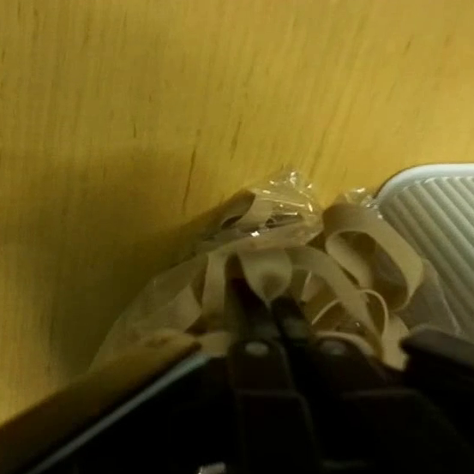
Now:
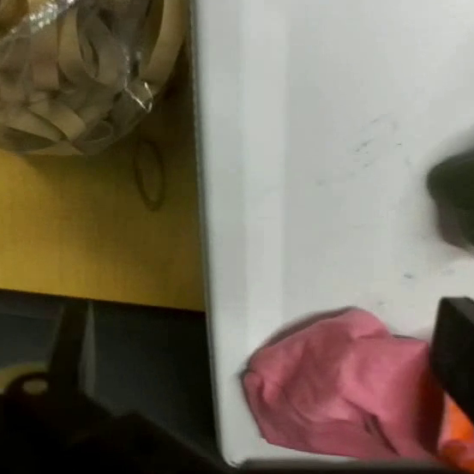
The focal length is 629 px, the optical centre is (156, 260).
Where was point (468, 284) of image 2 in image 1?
out of view
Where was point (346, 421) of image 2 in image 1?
out of view
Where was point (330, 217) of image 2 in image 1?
out of view
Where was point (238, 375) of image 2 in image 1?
out of view
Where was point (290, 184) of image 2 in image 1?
out of view
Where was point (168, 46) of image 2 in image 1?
out of view
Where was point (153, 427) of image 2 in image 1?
on the gripper
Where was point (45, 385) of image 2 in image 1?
on the gripper
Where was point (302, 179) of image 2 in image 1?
out of view
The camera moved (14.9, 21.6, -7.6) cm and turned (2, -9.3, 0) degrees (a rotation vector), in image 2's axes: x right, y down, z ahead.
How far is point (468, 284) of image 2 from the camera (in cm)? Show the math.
In image 1: out of view, so can't triangulate
Depth ≈ 32.7 cm
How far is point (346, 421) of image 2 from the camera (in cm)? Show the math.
In image 1: out of view, so can't triangulate
Depth ≈ 33.3 cm
